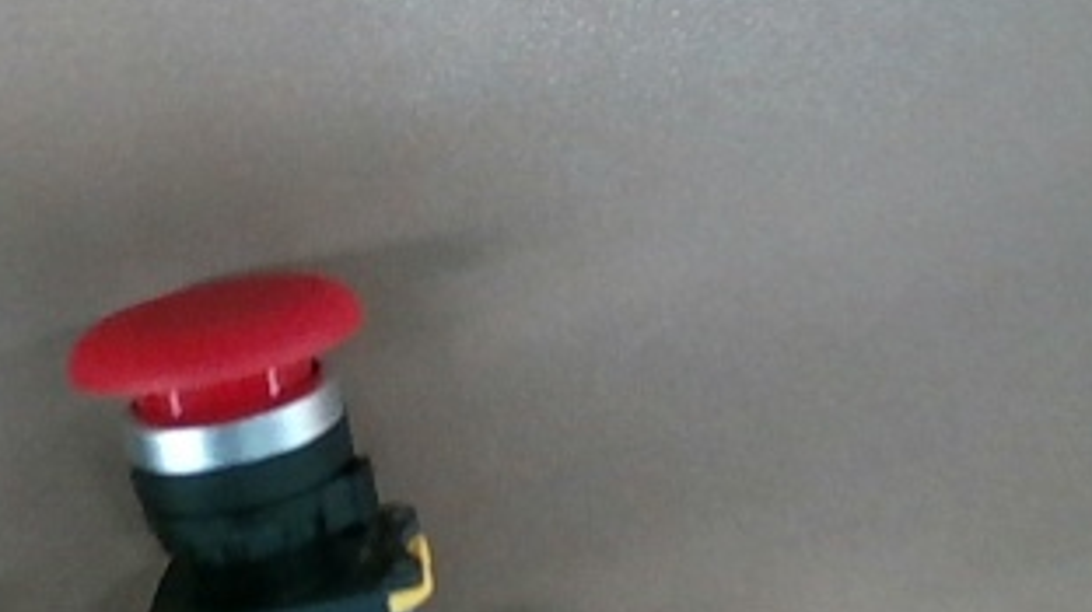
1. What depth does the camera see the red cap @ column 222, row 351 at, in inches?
6.8 inches
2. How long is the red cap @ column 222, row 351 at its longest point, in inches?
1.5 inches
